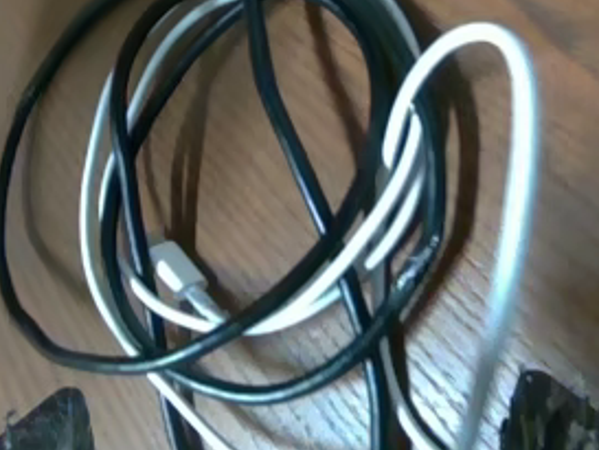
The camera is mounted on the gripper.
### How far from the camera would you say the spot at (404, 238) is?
The distance between the camera and the spot at (404, 238) comes out to 156 mm.

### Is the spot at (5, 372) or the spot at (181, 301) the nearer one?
Comparing how far the spot at (5, 372) and the spot at (181, 301) are from the camera, the nearer is the spot at (181, 301).

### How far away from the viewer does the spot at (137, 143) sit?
The z-distance from the camera to the spot at (137, 143) is 199 mm.

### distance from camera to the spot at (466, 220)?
The camera is separated from the spot at (466, 220) by 150 mm.

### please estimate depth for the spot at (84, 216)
The spot at (84, 216) lies at roughly 211 mm from the camera.

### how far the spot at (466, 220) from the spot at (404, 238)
The straight-line distance between the spot at (466, 220) and the spot at (404, 238) is 14 mm.

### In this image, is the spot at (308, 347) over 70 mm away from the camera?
Yes.

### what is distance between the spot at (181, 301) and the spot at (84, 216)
The 3D distance between the spot at (181, 301) and the spot at (84, 216) comes to 47 mm.

